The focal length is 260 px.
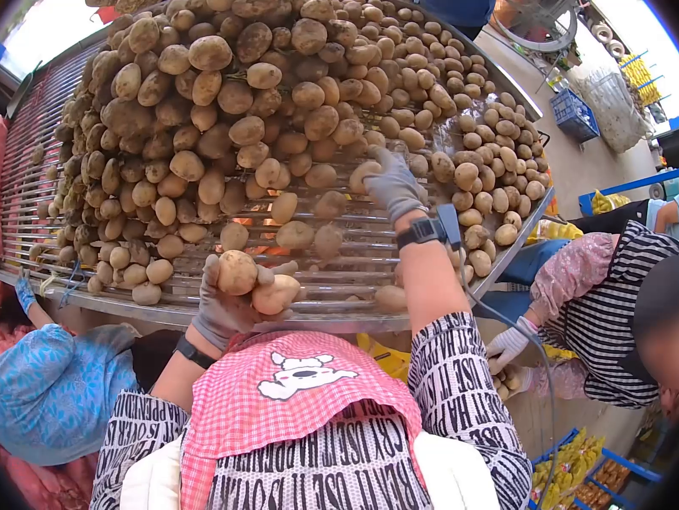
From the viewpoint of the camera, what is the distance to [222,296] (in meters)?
0.336

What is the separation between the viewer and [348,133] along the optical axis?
0.451 metres

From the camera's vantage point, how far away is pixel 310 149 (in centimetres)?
47.9

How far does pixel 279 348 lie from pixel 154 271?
1.061 feet

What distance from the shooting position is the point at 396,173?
394 mm

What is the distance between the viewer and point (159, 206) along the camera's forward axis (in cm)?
38.4

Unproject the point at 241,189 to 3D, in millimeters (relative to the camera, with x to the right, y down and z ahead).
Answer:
(-187, -126, 463)

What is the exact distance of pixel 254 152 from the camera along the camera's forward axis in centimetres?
39.8

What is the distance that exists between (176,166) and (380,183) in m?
0.344

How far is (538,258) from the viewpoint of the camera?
0.714 metres

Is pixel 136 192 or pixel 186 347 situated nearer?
pixel 186 347

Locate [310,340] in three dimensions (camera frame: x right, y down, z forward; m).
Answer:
(-0.046, 0.137, 0.402)

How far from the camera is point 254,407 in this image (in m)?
0.201

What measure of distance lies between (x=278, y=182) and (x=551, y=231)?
1421 mm

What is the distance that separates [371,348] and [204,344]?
0.783m

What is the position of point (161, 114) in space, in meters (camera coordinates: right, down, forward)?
(-0.293, -0.232, 0.309)

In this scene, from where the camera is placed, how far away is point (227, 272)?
318mm

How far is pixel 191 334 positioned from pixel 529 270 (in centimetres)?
99.1

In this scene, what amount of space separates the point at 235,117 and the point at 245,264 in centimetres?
27.6

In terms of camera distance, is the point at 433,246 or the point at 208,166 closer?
the point at 433,246

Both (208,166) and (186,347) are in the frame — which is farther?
(208,166)
